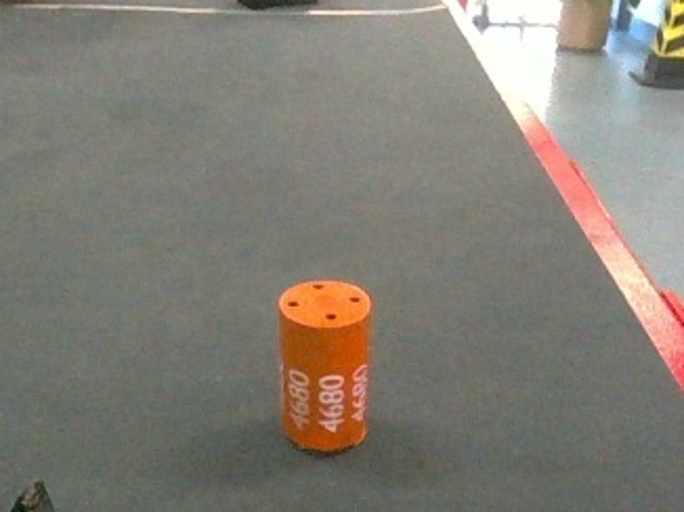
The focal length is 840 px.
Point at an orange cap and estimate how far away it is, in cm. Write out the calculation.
Position in the image: (326, 315)
Opposite edges: (325, 280), (325, 452)
Span in the image = 452 - 280 = 172 px
Physical span: about 8.7 cm
Distance = focal length * physical span / span in the image = 840 * 8.7 / 172 = 42.5 cm
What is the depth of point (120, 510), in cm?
39.7
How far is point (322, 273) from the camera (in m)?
0.615
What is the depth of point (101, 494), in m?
0.406
